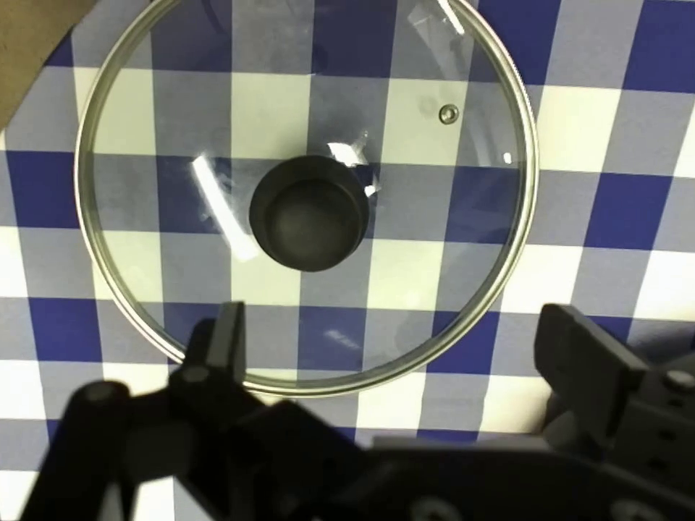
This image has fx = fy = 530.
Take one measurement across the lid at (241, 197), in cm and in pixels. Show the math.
Actual span ≈ 24.7 cm
Edge pixels: (77, 197), (533, 197)
Span in the image = 533 - 77 = 456 px
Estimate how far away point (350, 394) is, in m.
0.34
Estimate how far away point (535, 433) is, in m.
0.35
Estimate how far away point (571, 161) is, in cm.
28.9
